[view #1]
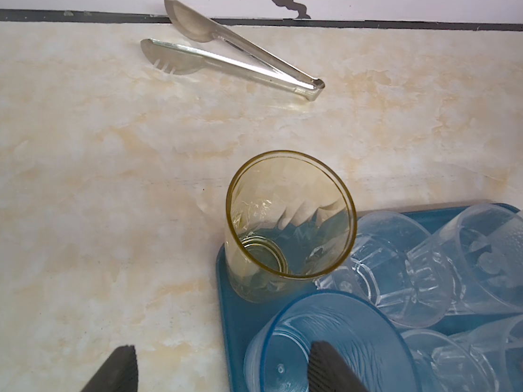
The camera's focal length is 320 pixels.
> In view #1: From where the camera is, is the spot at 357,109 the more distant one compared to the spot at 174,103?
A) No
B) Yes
B
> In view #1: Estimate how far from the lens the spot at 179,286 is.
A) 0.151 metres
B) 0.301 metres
B
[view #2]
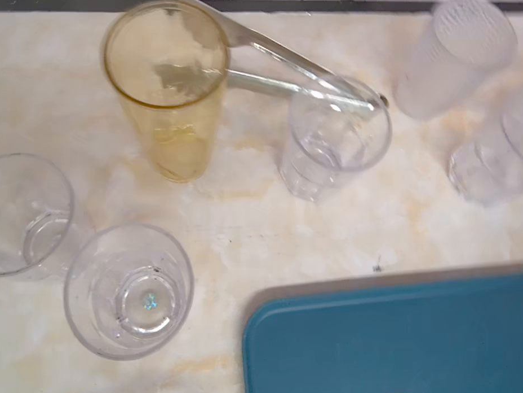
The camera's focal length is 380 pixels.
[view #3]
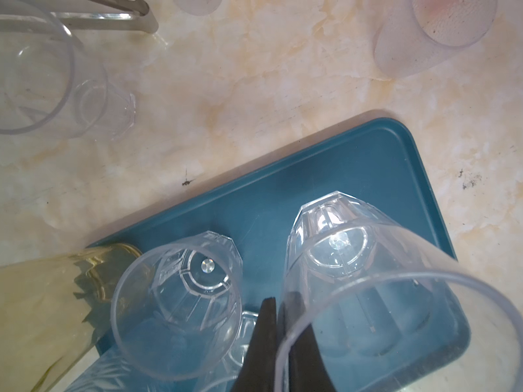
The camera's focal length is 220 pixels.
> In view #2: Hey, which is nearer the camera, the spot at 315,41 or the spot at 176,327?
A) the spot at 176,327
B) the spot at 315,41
A
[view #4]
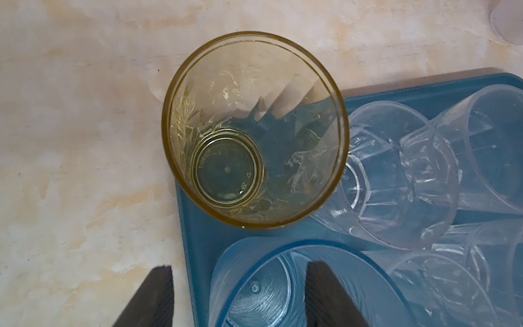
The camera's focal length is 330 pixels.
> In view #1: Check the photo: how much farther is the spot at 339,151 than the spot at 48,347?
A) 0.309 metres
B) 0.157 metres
B
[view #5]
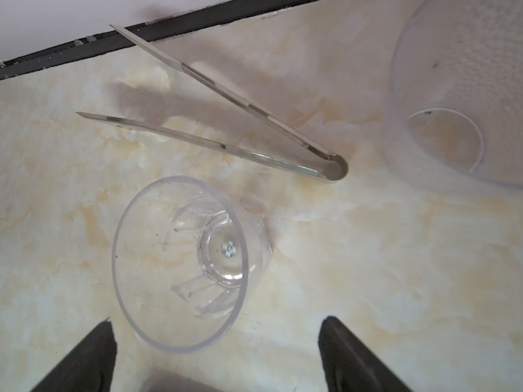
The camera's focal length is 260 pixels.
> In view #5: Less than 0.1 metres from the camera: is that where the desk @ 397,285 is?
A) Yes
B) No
B
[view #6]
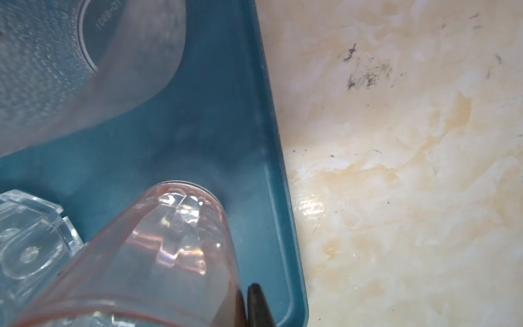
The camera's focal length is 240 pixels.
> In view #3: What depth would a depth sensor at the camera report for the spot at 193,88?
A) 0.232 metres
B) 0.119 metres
A
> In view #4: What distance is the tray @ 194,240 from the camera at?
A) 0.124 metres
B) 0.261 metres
B
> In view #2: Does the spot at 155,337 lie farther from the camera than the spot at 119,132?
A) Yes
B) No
B
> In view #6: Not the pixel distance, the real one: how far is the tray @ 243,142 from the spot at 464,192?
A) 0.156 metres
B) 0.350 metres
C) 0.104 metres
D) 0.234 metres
A
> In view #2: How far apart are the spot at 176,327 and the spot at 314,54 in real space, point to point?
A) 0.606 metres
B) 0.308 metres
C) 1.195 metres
B
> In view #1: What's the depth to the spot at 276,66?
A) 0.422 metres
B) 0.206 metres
A
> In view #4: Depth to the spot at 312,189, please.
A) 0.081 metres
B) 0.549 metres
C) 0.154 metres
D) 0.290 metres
C
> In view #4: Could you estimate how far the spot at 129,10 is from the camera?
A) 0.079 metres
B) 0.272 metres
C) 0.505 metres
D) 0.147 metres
B
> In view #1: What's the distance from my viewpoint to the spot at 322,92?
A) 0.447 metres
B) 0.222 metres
A
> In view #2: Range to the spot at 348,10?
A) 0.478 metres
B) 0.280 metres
A
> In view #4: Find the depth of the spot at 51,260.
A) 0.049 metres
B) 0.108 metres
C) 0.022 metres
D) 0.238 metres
D
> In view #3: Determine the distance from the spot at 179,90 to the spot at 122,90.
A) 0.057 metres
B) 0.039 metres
A
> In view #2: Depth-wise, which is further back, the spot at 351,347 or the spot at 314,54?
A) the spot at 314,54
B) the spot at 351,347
A
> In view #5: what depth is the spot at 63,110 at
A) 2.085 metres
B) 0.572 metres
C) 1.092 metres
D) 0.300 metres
D
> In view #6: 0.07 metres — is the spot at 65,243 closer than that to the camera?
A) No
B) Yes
A
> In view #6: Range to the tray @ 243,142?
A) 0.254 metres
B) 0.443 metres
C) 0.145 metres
C
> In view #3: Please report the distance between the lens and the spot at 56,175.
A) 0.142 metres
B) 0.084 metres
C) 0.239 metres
C
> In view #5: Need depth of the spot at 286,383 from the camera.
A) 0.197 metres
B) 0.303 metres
A
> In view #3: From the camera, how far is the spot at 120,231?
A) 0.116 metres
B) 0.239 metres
B
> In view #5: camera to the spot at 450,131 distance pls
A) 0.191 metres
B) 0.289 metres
A
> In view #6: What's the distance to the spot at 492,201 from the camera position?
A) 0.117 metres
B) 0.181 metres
B
